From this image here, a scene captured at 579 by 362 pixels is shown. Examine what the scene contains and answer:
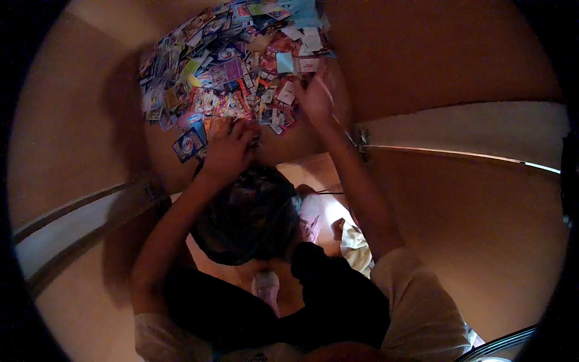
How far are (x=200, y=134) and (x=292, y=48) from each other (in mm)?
333

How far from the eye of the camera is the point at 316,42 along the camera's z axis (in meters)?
0.403

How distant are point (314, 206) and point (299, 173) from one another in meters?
0.119

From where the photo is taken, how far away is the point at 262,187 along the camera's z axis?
0.468 meters

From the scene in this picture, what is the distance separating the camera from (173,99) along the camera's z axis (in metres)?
0.391

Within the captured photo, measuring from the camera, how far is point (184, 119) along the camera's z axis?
412 mm

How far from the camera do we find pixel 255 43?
39.4cm

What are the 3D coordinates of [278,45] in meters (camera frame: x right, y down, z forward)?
(-0.035, -0.360, 0.404)

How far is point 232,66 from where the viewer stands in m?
0.397

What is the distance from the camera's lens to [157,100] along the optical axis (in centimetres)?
38.2

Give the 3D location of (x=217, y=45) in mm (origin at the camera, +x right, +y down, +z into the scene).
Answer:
(-196, -357, 371)

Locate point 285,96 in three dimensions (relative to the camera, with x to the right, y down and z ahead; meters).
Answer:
(-0.016, -0.207, 0.431)

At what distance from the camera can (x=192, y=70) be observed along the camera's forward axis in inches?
14.63

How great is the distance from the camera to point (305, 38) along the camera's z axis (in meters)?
0.401
